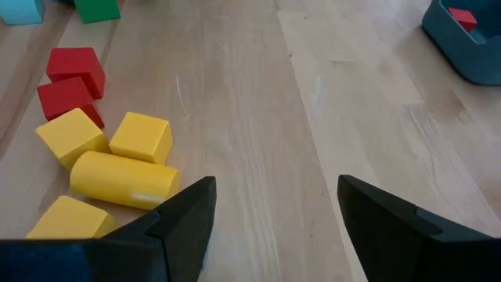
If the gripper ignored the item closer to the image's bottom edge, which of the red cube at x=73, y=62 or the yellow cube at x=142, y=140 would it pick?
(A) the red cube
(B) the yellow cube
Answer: A
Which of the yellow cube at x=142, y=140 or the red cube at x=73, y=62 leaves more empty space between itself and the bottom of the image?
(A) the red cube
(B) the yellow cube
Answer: A
